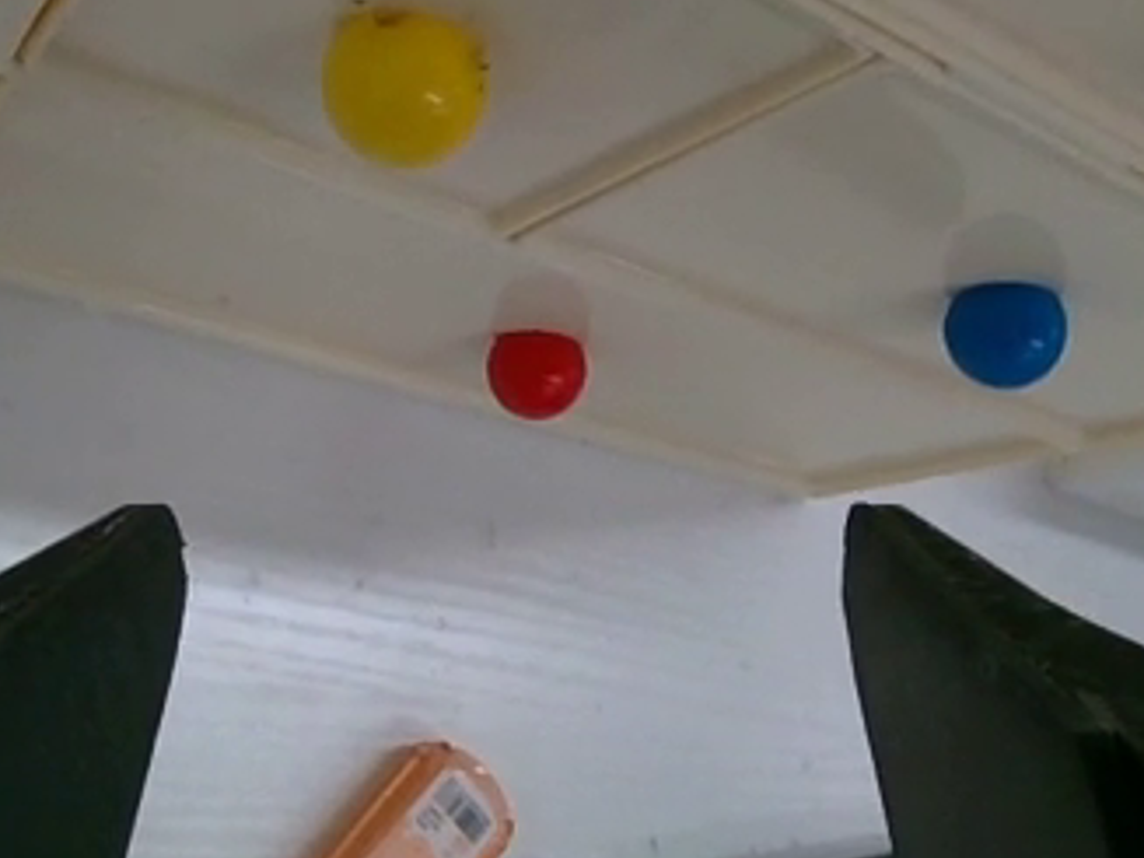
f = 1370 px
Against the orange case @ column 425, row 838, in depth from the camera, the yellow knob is closer.
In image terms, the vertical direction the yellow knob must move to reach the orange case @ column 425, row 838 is down.
